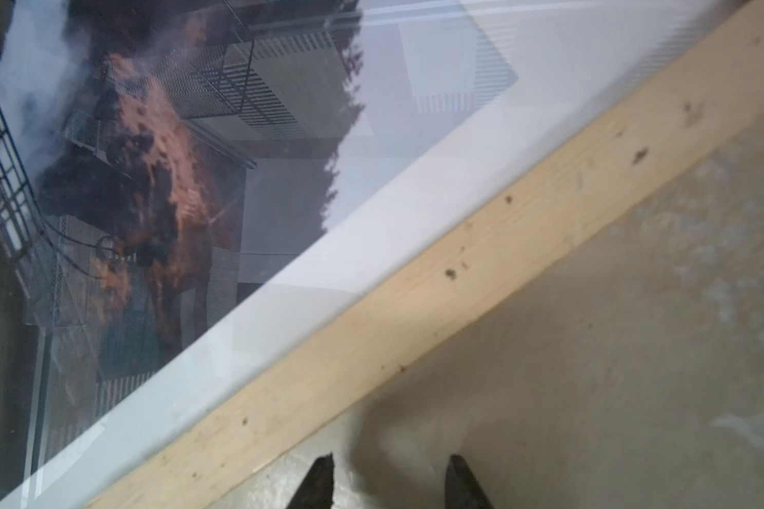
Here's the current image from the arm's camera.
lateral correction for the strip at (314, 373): 2.1 cm to the left
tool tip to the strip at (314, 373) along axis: 1.9 cm
